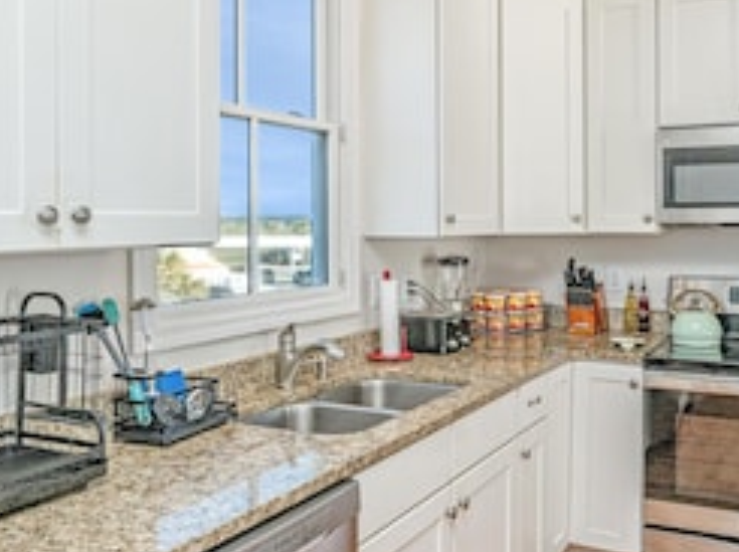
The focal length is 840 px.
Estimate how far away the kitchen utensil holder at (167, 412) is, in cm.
189.8
